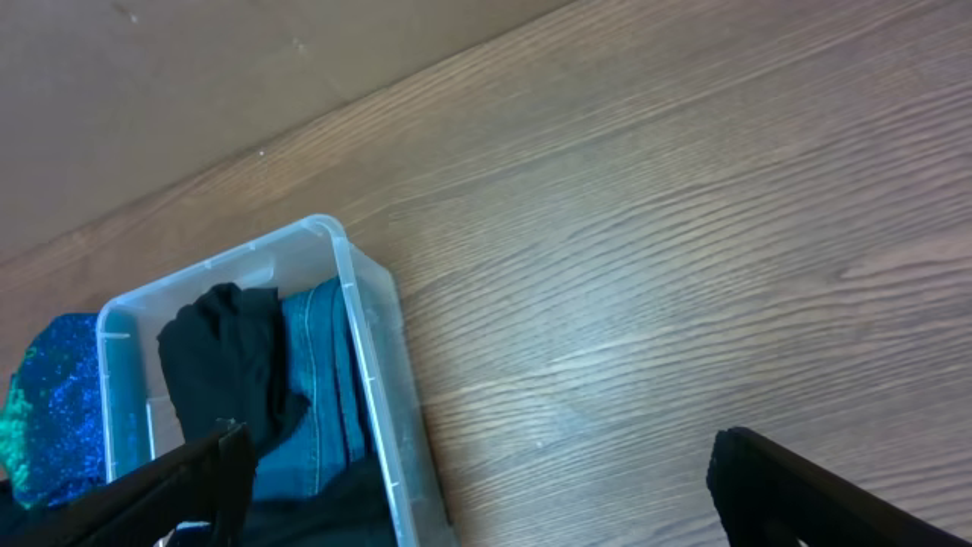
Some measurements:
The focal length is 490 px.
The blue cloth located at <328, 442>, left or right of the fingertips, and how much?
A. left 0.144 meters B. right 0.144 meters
A.
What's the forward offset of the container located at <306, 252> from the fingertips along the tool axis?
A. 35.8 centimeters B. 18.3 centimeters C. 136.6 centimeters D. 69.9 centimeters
A.
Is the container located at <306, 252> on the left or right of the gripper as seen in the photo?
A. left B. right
A.
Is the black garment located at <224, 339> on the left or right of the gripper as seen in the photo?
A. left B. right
A.
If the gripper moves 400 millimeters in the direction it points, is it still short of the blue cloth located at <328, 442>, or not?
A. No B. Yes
A.
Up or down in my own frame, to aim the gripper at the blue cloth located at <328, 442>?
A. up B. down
B.
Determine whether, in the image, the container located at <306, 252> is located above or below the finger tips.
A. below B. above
B.
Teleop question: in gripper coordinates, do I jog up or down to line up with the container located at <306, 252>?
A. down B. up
A.
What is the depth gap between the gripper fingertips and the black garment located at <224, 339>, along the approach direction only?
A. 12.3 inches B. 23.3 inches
A.
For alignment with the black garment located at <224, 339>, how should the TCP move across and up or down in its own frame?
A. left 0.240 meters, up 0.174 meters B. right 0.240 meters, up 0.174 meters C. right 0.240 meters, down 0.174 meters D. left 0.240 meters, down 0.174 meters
D.
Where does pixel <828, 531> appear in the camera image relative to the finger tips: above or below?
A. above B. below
B.
